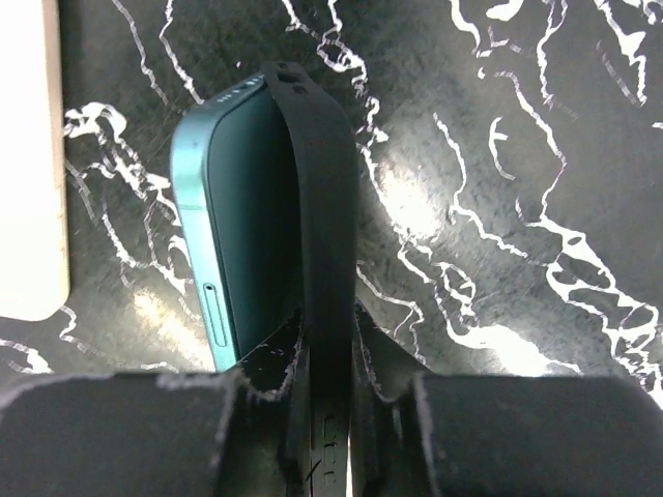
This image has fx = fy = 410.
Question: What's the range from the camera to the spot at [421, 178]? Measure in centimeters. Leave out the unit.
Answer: 17.6

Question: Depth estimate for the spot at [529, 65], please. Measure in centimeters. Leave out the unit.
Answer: 15.7

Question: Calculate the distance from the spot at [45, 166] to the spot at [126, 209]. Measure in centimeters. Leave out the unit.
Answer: 3.5

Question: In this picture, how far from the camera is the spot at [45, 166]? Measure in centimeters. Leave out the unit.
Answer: 16.6

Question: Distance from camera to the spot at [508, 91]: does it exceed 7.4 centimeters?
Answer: Yes

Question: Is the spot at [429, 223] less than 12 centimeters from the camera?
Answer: No

